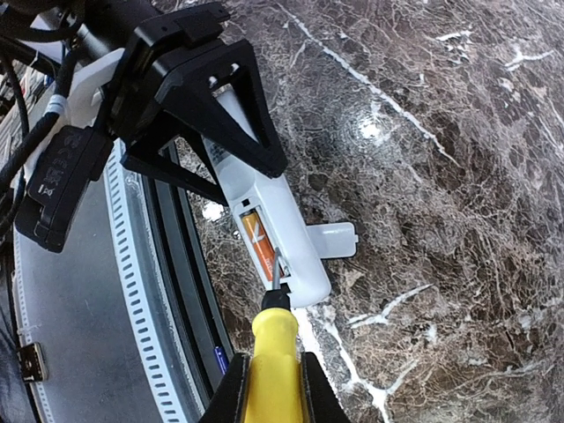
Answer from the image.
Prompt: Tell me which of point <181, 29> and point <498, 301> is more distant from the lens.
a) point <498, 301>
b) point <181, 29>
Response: a)

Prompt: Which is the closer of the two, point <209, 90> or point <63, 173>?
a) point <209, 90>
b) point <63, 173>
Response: b)

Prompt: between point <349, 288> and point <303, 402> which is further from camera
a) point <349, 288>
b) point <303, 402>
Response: a)

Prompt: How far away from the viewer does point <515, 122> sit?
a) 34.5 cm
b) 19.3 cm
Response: b)

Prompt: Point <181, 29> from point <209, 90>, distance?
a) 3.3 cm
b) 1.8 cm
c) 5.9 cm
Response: a)

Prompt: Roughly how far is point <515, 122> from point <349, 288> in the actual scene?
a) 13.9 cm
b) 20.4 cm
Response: b)

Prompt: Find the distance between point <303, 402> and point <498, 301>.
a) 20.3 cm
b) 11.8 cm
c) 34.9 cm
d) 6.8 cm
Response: a)

